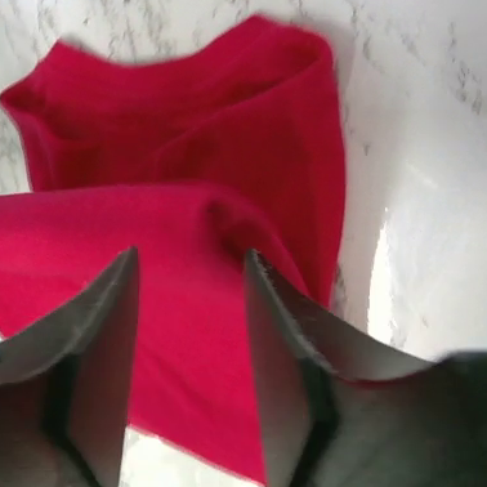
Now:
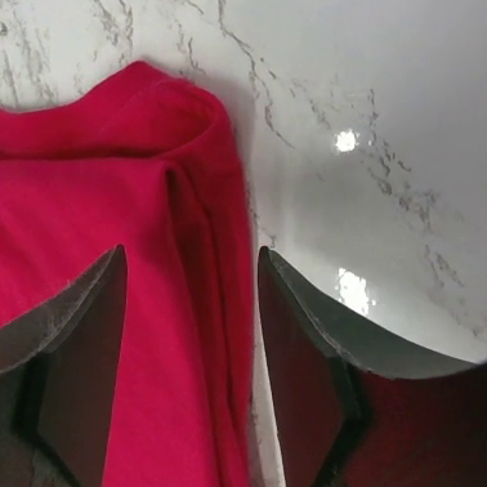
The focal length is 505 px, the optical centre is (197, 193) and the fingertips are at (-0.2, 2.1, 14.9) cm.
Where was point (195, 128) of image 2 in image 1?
[300, 65]
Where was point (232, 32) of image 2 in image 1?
out of view
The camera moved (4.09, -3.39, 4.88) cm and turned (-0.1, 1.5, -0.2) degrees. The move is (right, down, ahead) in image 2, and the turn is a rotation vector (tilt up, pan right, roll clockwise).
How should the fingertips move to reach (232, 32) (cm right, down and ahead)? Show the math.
Same point in image 1: out of view, so can't triangulate
Depth ≈ 15.4 cm
Right of the camera = (x - centre x) × depth / focal length = (232 - 197) × 15.4 / 505 = 1.1 cm
Down from the camera = (y - centre y) × depth / focal length = (32 - 193) × 15.4 / 505 = -4.9 cm
Offset = (right, down, depth) - fingertips = (1.1, -4.9, 15.4) - (-0.2, 2.1, 14.9) = (1.3, -7.0, 0.5) cm
Is that point where the fingertips would close? no
